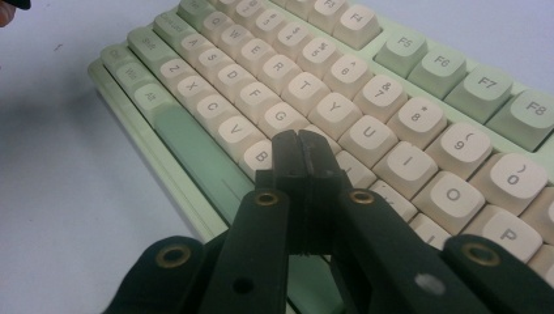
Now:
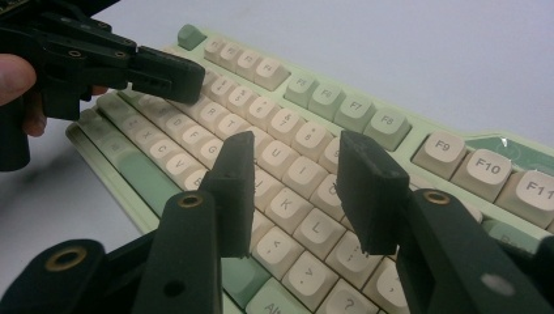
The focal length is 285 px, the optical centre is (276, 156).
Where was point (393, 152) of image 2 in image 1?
[535, 152]
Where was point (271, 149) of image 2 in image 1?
[362, 127]
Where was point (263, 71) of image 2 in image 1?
[349, 21]
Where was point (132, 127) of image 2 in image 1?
[173, 74]
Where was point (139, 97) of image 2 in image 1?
[182, 37]
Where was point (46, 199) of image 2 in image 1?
[60, 149]
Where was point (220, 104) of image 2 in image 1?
[289, 57]
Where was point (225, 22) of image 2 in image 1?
out of view
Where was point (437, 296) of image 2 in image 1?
on the gripper
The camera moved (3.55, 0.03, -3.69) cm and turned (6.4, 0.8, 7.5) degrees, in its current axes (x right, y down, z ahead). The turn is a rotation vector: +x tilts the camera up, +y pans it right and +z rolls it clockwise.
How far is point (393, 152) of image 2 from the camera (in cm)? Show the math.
Same point in image 1: (535, 152)
Lens distortion: small
Without the rotation = (535, 152) rotated by (-6.4, -0.8, -7.5) degrees = (527, 151)
Parallax in x = 527 − 393 = 134 px
Pixels from centre = 527 − 276 = 251 px
Depth = (focal length × move right − pixels from centre × move ahead) ÷ parallax = (285 × 3.55 − 251 × (-3.69)) ÷ 134 = (1011.75 − (-926.19)) ÷ 134 = 1937.94 ÷ 134 = 14.5 cm
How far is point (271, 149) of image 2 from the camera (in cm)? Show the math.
Same point in image 1: (362, 127)
Lens distortion: small
Without the rotation = (362, 127) rotated by (-6.4, -0.8, -7.5) degrees = (355, 148)
Parallax in x = 355 − 271 = 84 px
Pixels from centre = 355 − 276 = 79 px
Depth = (focal length × move right − pixels from centre × move ahead) ÷ parallax = (285 × 3.55 − 79 × (-3.69)) ÷ 84 = (1011.75 − (-291.51)) ÷ 84 = 1303.26 ÷ 84 = 15.5 cm
